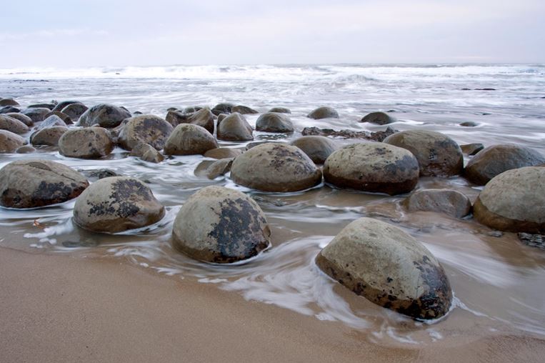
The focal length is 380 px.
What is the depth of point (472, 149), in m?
4.879
